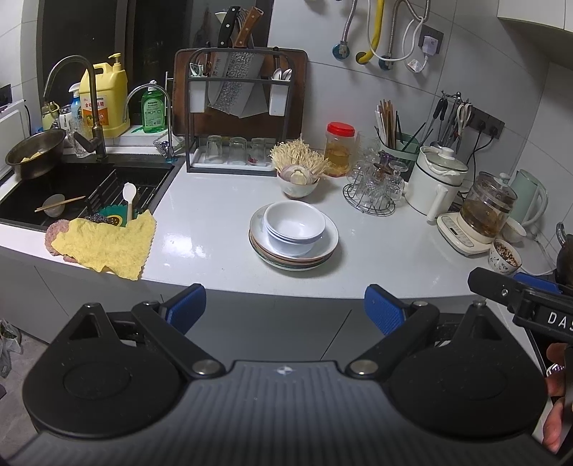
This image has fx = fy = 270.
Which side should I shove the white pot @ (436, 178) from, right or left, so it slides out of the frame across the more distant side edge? right
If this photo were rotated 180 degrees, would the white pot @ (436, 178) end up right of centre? no
